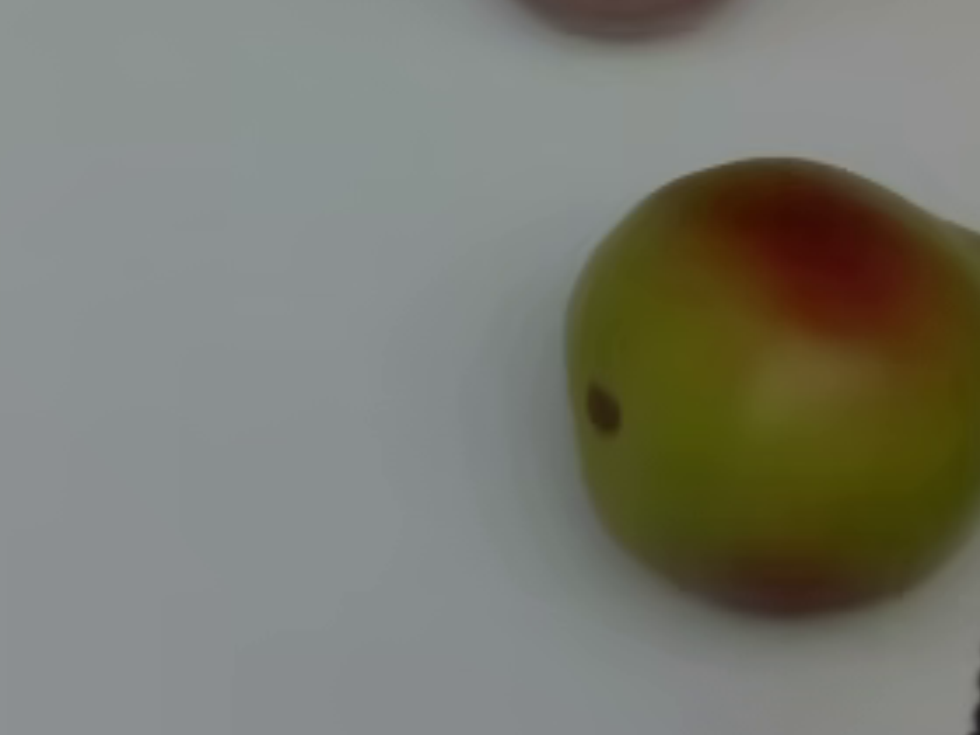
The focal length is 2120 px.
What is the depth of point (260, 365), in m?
0.339
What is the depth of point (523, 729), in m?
0.307
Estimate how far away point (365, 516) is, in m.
0.325
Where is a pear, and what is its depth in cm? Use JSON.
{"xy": [817, 369], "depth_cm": 27.6}
